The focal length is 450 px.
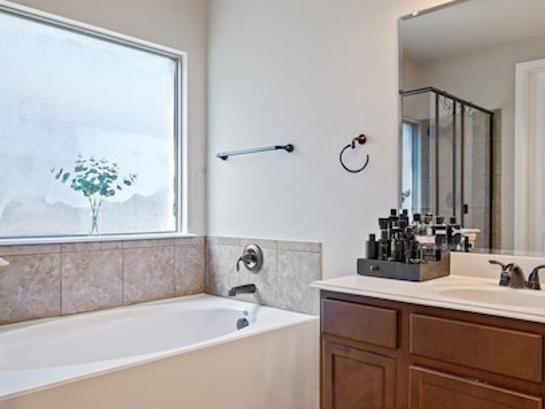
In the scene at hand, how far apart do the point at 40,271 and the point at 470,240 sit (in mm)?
2215

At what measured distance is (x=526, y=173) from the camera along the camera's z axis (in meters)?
1.75

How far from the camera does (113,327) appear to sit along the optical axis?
2.66m

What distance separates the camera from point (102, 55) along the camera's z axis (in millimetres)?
2945

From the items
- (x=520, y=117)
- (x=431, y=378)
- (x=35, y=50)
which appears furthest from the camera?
(x=35, y=50)

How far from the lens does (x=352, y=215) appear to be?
2374 mm

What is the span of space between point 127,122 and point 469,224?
2.21 meters

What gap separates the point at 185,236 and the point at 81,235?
0.65 m

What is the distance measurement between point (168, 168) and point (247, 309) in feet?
3.73

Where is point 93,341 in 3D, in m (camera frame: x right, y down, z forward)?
(-0.95, 0.73, 2.57)

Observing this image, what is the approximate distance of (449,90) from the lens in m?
2.01

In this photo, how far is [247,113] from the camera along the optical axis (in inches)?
118

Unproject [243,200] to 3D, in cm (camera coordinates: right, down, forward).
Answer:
(-19, -3, 303)

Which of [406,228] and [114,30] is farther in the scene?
[114,30]

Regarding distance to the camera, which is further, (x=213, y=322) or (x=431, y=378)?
(x=213, y=322)

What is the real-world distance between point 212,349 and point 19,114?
166cm

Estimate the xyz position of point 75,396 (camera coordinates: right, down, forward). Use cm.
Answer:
(-70, 69, 173)

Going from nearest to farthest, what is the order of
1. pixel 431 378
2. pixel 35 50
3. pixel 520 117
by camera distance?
pixel 431 378 < pixel 520 117 < pixel 35 50

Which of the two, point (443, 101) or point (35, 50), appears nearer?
point (443, 101)

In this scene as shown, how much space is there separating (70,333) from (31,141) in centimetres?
107

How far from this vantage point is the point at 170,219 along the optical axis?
3249mm

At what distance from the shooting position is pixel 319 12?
253 centimetres

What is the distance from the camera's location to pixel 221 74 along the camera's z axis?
319 cm
